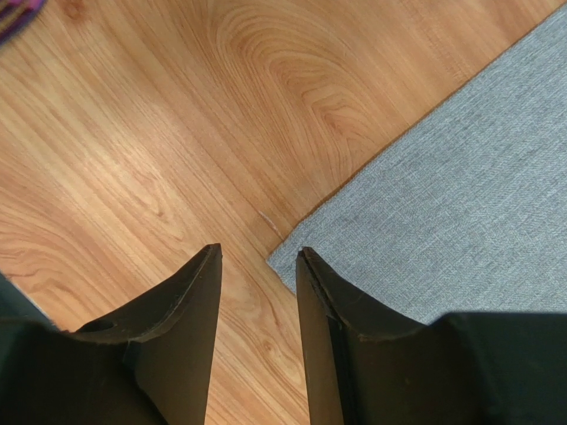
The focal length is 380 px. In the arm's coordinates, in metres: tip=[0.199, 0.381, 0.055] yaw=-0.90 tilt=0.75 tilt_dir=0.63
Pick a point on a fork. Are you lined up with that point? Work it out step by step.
Fork: pixel (10, 31)
Where the gripper would land if it went straight down: (254, 235)
Gap right in the image ≈ -0.108 m
Gap up in the image ≈ 0.095 m
Image right, in the arm's axes = (cos(yaw), sin(yaw)) = (cos(-0.90), sin(-0.90)) = (0.622, -0.783)
Image up, in the arm's axes = (-sin(yaw), cos(yaw)) = (0.783, 0.622)
Move = gap right * image right + gap up * image up = -0.108 * (0.622, -0.783) + 0.095 * (0.783, 0.622) = (0.007, 0.144) m
New position = tip + move = (0.199, 0.381) + (0.007, 0.144) = (0.206, 0.525) m
Distance to move = sqrt(0.007^2 + 0.144^2) = 0.144 m
Lined up (within 0.02 m)? 0.144 >= 0.02, so no
